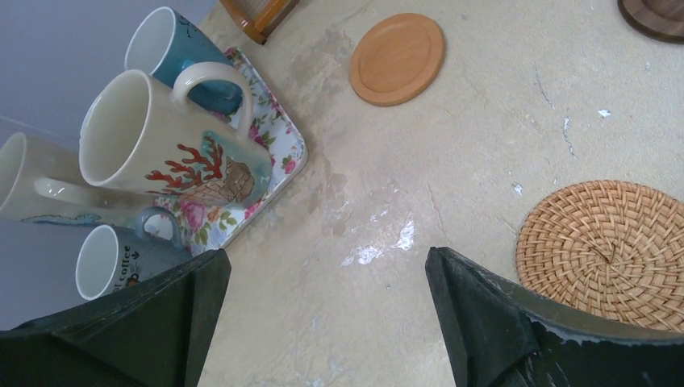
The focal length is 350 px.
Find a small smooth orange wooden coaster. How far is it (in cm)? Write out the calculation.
Location: (398, 56)
Edge pixels: (360, 97), (434, 23)
Apparent size = √((434 - 360)² + (97 - 23)²) = 105 px
True size ≈ 8.8 cm
Depth = focal length · true size / apparent size = 350 · 8.8 / 105 = 29.3 cm
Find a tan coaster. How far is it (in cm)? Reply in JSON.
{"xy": [599, 255], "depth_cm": 20.2}
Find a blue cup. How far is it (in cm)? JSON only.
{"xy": [155, 40], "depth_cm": 35.5}
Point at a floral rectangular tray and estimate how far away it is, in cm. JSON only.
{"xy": [212, 225], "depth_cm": 38.0}
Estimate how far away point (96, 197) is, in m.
0.353
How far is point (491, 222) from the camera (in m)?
0.242
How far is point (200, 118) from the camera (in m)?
0.272
